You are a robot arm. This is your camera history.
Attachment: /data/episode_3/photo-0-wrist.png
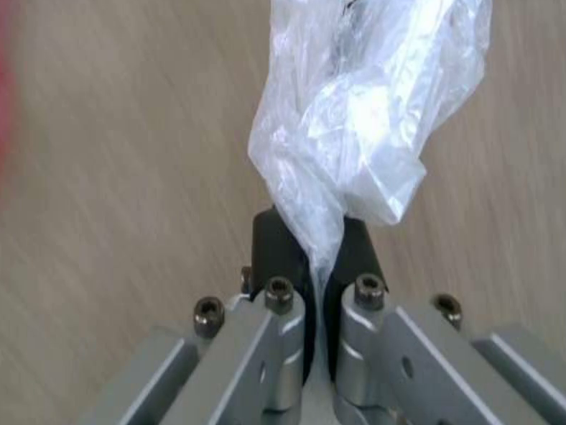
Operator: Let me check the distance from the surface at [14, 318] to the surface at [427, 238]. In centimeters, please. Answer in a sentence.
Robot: The segment joining the surface at [14, 318] and the surface at [427, 238] has a length of 25 centimetres.
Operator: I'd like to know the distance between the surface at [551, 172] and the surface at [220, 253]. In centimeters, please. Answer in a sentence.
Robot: The distance from the surface at [551, 172] to the surface at [220, 253] is 19 centimetres.
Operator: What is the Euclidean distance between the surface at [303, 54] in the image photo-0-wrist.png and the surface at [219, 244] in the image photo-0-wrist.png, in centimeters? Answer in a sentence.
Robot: The 3D distance between the surface at [303, 54] in the image photo-0-wrist.png and the surface at [219, 244] in the image photo-0-wrist.png comes to 11 centimetres.
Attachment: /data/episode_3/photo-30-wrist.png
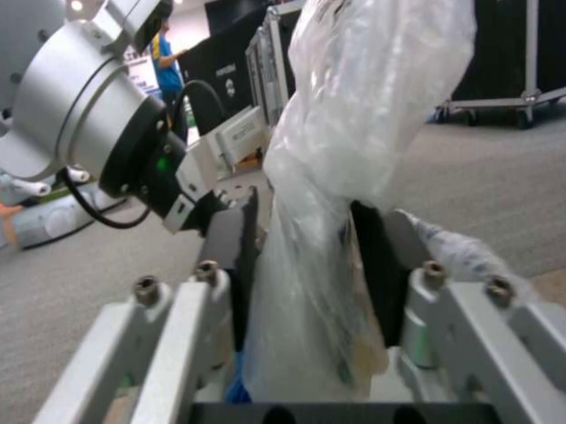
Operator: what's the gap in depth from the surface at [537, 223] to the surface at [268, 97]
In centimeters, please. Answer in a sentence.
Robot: The range offset of the surface at [268, 97] beyond the surface at [537, 223] is 66 centimetres.
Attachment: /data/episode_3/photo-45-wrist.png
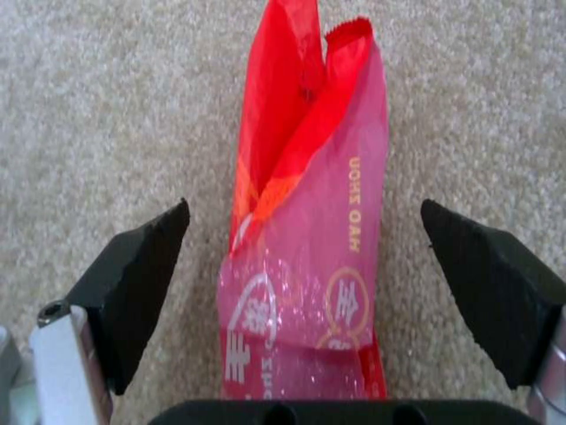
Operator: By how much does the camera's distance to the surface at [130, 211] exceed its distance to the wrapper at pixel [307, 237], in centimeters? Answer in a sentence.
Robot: The depth of the surface at [130, 211] exceeds that of the wrapper at pixel [307, 237] by 5 centimetres.
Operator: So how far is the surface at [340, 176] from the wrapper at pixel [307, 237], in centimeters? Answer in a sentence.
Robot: As the crow flies, the surface at [340, 176] to the wrapper at pixel [307, 237] is 2 centimetres.
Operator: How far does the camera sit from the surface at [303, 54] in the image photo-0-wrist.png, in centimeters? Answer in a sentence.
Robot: The range from the camera to the surface at [303, 54] in the image photo-0-wrist.png is 12 centimetres.
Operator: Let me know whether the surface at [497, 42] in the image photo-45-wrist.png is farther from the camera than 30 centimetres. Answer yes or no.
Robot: No
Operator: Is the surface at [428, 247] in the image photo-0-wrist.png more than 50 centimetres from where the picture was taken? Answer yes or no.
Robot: No
